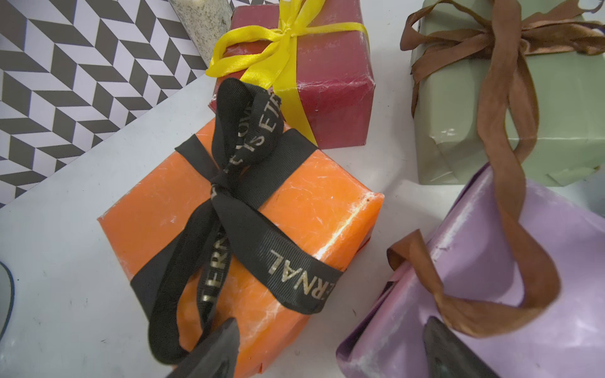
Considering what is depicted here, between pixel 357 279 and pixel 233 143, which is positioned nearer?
pixel 233 143

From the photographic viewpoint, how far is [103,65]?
0.849 feet

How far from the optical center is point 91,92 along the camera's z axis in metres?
0.265

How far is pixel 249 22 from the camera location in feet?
0.685

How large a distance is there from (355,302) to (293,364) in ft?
0.210

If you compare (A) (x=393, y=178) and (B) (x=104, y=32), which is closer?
(A) (x=393, y=178)

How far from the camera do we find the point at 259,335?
10.1 centimetres

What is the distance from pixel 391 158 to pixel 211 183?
0.581ft

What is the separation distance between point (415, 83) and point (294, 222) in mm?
177

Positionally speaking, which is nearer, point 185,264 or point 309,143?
point 185,264

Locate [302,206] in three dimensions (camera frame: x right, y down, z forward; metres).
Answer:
(-0.006, 0.006, 0.120)

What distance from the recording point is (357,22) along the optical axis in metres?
0.191

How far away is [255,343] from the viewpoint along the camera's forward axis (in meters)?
0.100

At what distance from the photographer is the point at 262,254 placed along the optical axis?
10.4cm

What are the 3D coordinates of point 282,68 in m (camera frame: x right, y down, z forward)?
(-0.025, -0.099, 0.175)

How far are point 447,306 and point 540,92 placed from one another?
0.586 ft

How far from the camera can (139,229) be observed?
0.129 meters

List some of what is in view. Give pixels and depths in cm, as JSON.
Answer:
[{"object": "black lettered bow", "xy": [235, 170], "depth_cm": 12.4}, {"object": "orange box", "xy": [295, 210], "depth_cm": 12.0}, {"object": "lilac box", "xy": [547, 343], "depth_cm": 8.7}]
